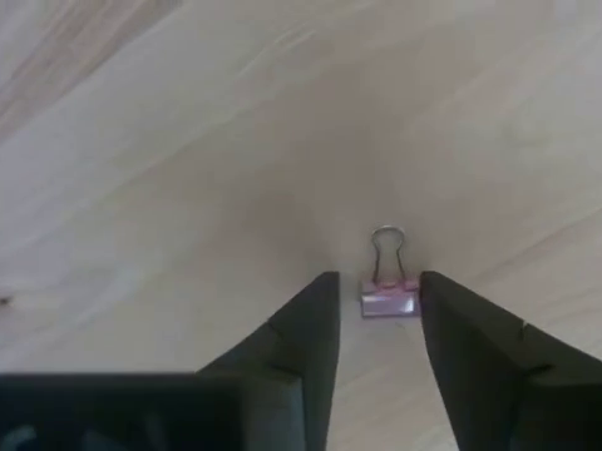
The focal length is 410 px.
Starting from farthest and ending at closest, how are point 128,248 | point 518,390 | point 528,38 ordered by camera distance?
point 128,248 > point 528,38 > point 518,390

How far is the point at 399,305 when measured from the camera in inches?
4.04

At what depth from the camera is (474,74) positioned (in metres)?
0.09

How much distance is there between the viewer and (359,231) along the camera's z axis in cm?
10.1

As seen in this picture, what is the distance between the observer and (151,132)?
0.306 ft

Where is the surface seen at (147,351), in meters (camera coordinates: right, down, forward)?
(-0.042, 0.034, 0.114)

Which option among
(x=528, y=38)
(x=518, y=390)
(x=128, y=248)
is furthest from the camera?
(x=128, y=248)

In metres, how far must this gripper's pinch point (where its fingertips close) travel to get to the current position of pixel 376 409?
0.04

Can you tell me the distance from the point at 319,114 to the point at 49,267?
0.08 meters

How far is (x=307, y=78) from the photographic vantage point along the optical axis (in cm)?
8.8

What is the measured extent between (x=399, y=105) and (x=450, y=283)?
0.04 metres

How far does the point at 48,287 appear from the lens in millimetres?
108

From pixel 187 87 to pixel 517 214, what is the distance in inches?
3.29

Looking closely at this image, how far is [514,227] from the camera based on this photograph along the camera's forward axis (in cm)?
9.9

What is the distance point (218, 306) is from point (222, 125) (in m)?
0.05

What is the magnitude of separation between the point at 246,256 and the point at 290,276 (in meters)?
0.01

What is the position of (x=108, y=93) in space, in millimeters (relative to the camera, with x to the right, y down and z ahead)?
(-41, -29, 91)

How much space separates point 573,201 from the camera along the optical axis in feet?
0.31

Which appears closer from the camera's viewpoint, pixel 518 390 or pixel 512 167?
pixel 518 390

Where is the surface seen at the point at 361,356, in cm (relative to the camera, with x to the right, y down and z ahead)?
(1.7, 3.7, 11.4)

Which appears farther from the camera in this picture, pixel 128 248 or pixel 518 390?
pixel 128 248

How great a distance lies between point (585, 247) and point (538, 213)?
17mm

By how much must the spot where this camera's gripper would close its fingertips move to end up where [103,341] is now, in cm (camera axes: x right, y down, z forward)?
(-7.2, 1.3, 0.5)

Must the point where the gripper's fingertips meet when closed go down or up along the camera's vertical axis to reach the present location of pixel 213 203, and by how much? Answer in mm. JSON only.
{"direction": "up", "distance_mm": 24}

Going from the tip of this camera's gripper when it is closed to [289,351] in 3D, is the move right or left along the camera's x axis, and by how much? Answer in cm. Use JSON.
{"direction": "left", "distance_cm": 2.1}

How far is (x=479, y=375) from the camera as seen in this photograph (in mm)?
64
